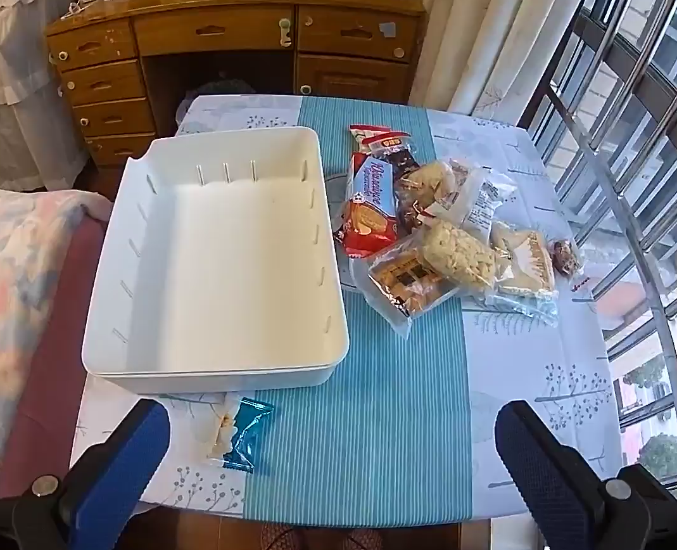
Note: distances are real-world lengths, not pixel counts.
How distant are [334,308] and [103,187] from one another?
139.3cm

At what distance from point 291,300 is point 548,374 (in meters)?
0.329

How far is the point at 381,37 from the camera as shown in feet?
3.100

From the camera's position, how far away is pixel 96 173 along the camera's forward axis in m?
1.368

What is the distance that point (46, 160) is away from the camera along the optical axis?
113.2 cm

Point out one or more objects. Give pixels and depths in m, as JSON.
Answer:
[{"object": "white plastic bin", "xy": [217, 257], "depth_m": 0.466}, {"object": "wooden desk", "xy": [236, 48], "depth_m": 0.974}, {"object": "tablecloth", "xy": [394, 434], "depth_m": 0.373}]

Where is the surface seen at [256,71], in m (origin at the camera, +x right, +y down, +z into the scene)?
(-0.320, -0.812, 1.377)

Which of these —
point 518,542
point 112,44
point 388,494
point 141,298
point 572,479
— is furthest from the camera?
point 112,44

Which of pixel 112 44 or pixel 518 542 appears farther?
pixel 112 44

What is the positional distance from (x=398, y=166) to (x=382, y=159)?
0.028 m

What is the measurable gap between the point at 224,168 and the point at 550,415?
1.735 feet

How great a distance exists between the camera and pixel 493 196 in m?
0.445

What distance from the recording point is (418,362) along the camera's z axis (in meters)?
0.417

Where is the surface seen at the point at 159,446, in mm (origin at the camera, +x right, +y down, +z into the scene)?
(-53, 50, 99)

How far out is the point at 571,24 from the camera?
58.2 cm

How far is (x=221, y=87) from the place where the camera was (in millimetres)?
1374

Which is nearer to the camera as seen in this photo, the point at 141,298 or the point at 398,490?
the point at 398,490

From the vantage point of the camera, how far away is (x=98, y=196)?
2.203ft
